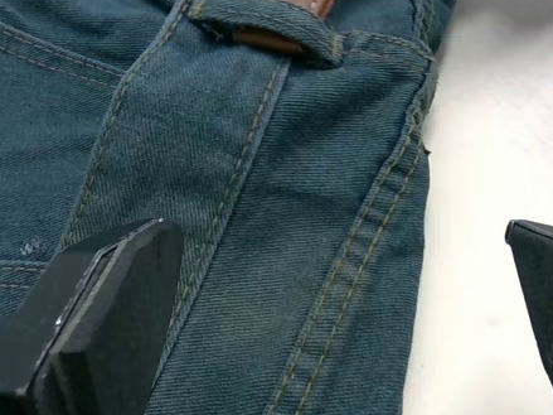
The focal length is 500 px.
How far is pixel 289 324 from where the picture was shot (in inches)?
5.60

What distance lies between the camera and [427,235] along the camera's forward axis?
17.1 centimetres

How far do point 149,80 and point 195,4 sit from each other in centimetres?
3.7

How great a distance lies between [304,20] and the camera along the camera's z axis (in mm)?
165

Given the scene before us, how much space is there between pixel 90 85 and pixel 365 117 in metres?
0.093

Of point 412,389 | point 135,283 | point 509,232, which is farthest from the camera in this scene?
point 412,389

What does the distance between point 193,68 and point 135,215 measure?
49 mm

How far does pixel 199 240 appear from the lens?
14.7 cm

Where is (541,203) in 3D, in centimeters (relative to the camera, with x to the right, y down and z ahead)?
(10.0, -0.2, 17.8)

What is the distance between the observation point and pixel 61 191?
0.155 metres

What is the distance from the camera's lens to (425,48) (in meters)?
0.175

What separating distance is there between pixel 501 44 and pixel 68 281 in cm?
21.5

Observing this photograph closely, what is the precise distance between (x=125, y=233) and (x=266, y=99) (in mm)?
84

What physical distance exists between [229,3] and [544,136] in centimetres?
13.5

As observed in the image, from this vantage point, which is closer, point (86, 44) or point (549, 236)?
point (549, 236)

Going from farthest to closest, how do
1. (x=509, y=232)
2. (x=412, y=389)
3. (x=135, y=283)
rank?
(x=412, y=389), (x=509, y=232), (x=135, y=283)

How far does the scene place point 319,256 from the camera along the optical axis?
0.150 metres

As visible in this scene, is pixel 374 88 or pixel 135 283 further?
pixel 374 88

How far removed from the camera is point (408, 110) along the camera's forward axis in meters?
0.163

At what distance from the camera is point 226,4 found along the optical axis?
16.6 cm

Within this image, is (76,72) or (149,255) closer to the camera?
(149,255)

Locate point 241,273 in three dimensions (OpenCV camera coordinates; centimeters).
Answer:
(-1.0, 1.9, 14.7)

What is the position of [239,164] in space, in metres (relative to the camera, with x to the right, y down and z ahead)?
(-0.011, -0.013, 0.149)
